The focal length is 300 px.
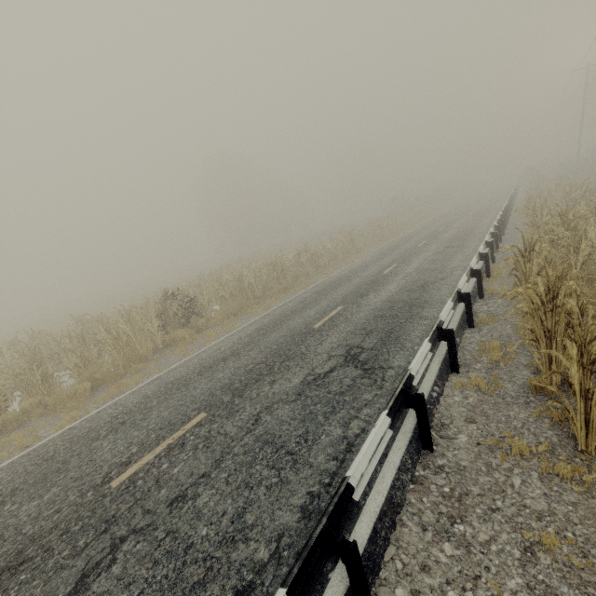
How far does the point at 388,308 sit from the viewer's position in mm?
8945

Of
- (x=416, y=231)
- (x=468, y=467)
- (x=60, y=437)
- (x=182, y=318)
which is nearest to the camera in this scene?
(x=468, y=467)

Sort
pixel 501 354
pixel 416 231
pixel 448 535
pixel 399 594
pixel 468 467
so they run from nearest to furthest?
pixel 399 594 → pixel 448 535 → pixel 468 467 → pixel 501 354 → pixel 416 231

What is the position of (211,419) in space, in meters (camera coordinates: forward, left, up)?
(5.58, 1.61, -2.27)

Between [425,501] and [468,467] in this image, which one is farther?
[468,467]

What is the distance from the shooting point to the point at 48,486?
492 centimetres

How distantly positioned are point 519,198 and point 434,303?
1259 inches

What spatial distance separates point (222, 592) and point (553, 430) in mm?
4296

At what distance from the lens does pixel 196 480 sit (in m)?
4.23

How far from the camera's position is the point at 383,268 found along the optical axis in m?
14.3

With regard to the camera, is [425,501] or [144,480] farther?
[144,480]

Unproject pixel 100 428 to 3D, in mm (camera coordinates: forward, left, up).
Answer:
(6430, 4270, -2823)

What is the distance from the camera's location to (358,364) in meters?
6.26

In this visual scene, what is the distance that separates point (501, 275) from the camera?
32.1 feet

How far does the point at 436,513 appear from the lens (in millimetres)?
3227

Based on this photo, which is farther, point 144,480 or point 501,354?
point 501,354

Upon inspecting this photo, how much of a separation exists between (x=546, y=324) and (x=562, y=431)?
1.44 meters

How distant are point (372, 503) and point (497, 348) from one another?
4087 mm

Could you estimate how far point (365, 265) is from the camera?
16.3 metres

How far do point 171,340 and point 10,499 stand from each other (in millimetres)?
7276

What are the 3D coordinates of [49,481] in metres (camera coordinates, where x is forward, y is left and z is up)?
(5.04, 4.19, -3.11)
